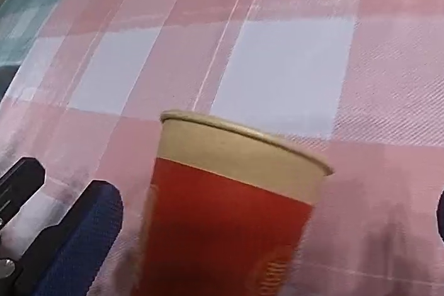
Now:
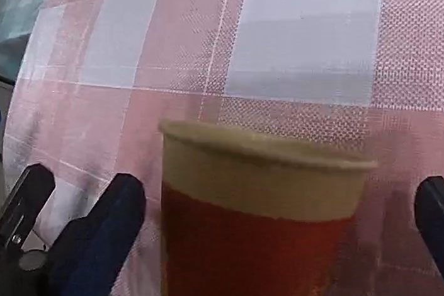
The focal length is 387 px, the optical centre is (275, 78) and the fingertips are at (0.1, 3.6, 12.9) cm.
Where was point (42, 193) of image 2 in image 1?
[31, 183]
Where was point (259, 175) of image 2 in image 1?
[244, 145]
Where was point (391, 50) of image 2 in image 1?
[351, 96]
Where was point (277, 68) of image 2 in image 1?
[254, 106]
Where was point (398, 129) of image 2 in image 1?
[353, 157]
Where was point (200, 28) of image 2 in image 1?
[191, 70]
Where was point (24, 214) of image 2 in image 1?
[11, 199]
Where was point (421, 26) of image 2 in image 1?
[377, 78]
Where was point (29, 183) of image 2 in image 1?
[19, 173]
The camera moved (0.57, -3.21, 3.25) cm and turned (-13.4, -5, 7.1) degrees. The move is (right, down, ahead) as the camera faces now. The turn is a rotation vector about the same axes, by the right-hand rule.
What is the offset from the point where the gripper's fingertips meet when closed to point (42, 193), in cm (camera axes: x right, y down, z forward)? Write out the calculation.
In image 1: (31, 183)
Lens distortion: large, but it mostly cancels out here
Without the rotation = (31, 183) rotated by (13.4, 5, -7.1) degrees = (93, 112)
Shift in y = 112 - 193 = -81 px
Pixels from centre = 112 - 78 = 34 px
Depth = (focal length × move down - pixels from centre × move ahead) / shift = (387 × (-3.21) - 34 × 3.25) / (-81) = (-1242.27 - 110.5) / (-81) = -1352.77 / (-81) = 16.7 cm
Right of the camera ≈ -12.0 cm
Down from the camera ≈ 5.9 cm
From the fingertips = (right, down, depth) - fingertips = (-12.0, 5.9, 16.7) - (0.1, 3.6, 12.9) = (-12.1, 2.3, 3.8) cm
Between the fingers? no
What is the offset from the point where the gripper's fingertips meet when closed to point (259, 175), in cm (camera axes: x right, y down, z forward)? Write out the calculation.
In image 1: (244, 145)
Lens distortion: small
Without the rotation = (244, 145) rotated by (13.4, 5, -7.1) degrees = (281, 55)
Shift in y = 55 - 175 = -120 px
Pixels from centre = 55 - 78 = -23 px
Depth = (focal length × move down - pixels from centre × move ahead) / shift = (387 × (-3.21) - (-23) × 3.25) / (-120) = (-1242.27 - (-74.75)) / (-120) = -1167.52 / (-120) = 9.7 cm
Right of the camera = (x - centre x) × depth / focal length = (259 - 275) × 9.7 / 387 = -0.4 cm
Down from the camera = (y - centre y) × depth / focal length = (175 - 78) × 9.7 / 387 = 2.4 cm
From the fingertips = (right, down, depth) - fingertips = (-0.4, 2.4, 9.7) - (0.1, 3.6, 12.9) = (-0.5, -1.2, -3.2) cm
Between the fingers? no
